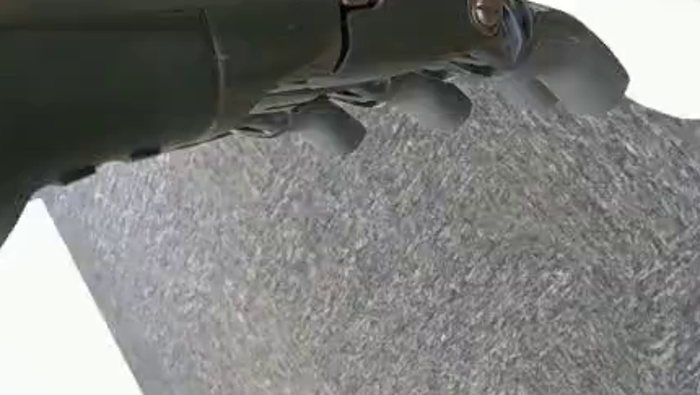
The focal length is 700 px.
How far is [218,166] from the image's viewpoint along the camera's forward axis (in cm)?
118.4

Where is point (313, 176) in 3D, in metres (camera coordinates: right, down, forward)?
(-0.048, -0.027, 1.016)

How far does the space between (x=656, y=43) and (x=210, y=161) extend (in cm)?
78.6

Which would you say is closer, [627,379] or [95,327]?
[627,379]

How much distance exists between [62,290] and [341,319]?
2.684 feet

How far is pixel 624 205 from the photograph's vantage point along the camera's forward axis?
667mm

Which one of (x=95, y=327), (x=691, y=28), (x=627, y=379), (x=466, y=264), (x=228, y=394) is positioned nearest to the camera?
(x=691, y=28)

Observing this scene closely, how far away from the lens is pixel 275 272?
111.3cm

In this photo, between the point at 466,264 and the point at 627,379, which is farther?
the point at 466,264

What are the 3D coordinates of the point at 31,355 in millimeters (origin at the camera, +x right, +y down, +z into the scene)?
(-633, 322, 1477)

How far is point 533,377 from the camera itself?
30.55 inches

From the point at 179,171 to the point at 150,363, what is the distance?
46.2cm

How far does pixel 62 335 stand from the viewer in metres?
1.526

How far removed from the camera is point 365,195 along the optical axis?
0.940m

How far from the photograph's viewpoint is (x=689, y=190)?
0.616 m

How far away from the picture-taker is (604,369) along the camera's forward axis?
70.4 centimetres

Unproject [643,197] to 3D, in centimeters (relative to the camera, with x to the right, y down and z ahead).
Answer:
(28.4, -0.1, 65.1)

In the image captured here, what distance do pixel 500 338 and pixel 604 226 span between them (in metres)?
0.200

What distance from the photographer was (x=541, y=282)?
751 mm

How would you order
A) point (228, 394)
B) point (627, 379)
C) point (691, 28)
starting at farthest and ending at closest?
point (228, 394), point (627, 379), point (691, 28)

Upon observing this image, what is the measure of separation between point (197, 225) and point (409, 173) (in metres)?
0.512

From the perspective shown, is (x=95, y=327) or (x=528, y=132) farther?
(x=95, y=327)

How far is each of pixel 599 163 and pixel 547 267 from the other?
0.131 meters
